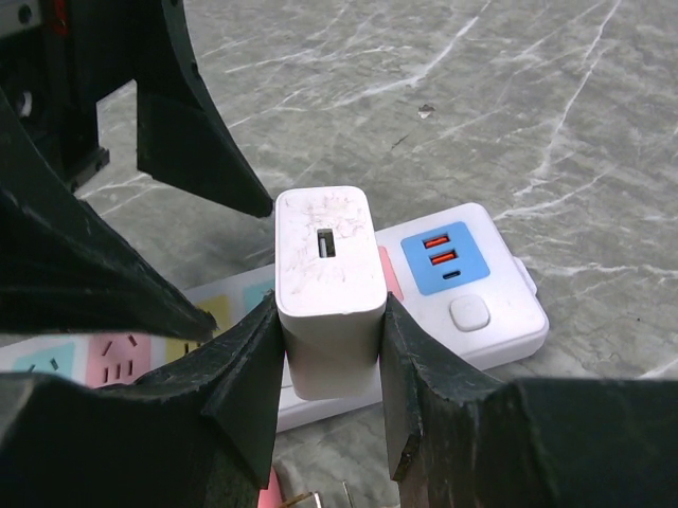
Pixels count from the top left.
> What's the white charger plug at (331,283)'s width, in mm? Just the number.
31
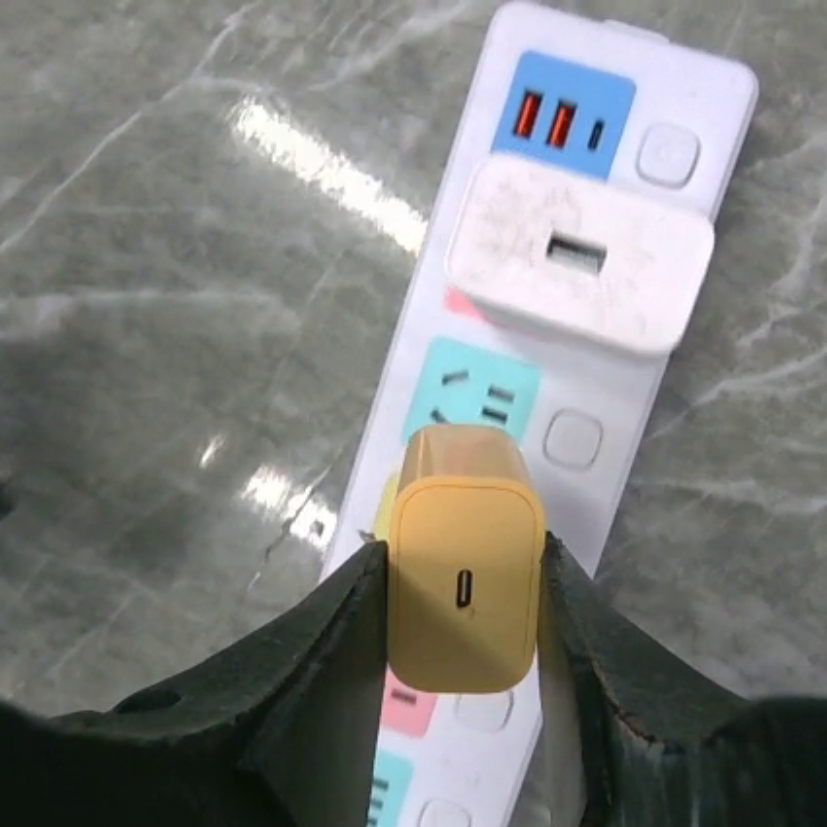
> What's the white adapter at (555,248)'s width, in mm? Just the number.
31
